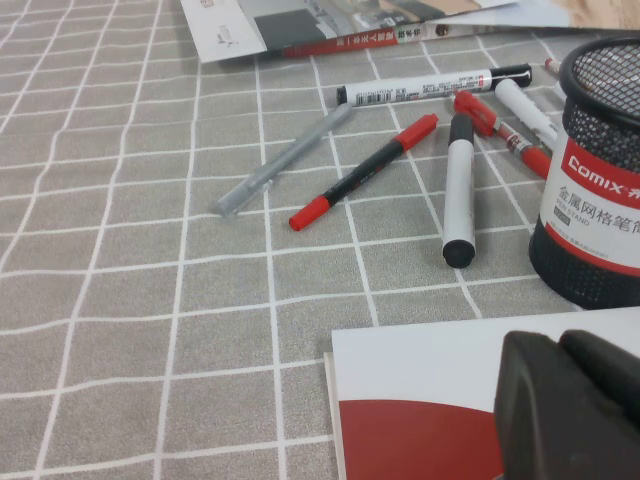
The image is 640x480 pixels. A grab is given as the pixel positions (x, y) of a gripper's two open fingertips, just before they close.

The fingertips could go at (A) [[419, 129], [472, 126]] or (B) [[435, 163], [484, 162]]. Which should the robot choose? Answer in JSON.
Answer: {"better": "B", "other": "off_balance"}

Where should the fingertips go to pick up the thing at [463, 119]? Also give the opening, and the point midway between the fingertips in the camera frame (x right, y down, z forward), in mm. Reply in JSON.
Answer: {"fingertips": [[426, 200], [491, 179]], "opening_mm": 45, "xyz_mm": [86, -35, 360]}

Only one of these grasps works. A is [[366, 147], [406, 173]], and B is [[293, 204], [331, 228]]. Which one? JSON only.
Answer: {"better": "A", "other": "off_balance"}

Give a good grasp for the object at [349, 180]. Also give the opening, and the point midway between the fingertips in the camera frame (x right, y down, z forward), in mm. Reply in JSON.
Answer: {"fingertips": [[350, 164], [391, 182]], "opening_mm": 33, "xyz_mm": [36, -48, 380]}

